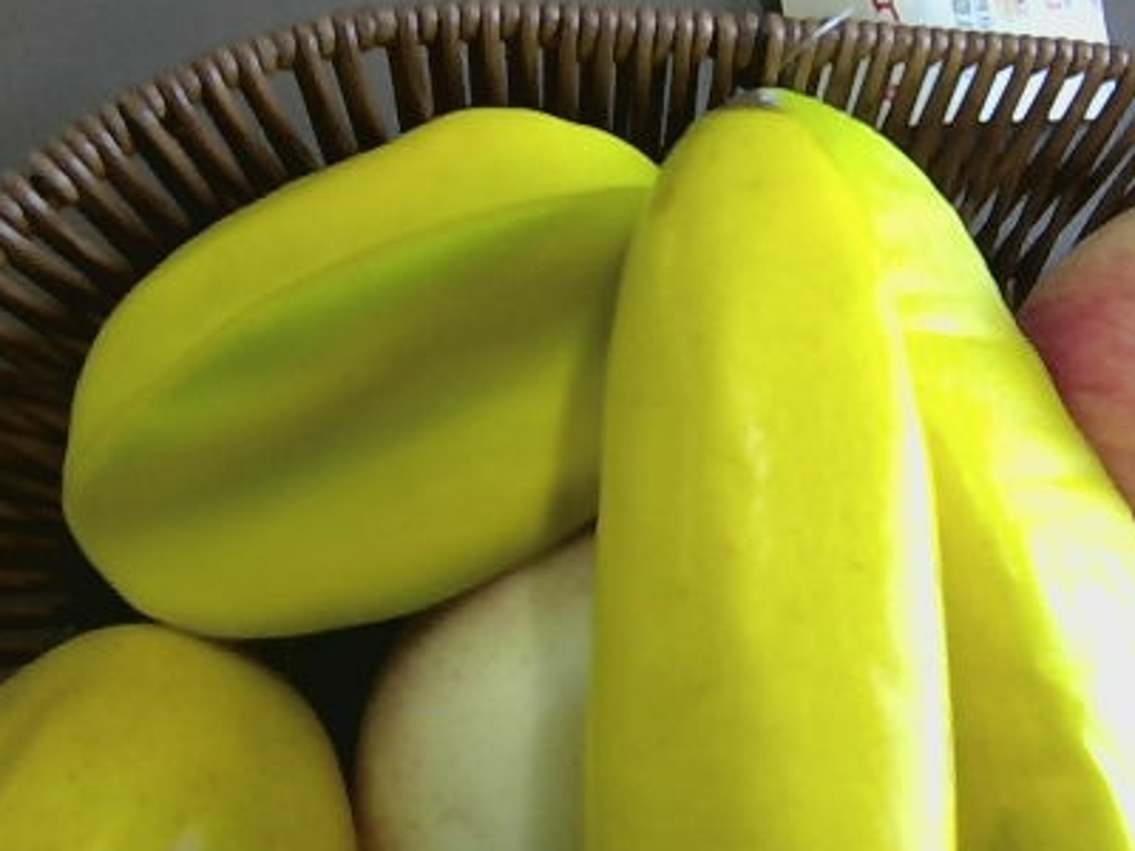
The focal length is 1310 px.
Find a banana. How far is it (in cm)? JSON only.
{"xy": [770, 843], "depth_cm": 13.2}
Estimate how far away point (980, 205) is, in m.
0.24
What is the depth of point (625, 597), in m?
0.15
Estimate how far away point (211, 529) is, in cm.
17.5
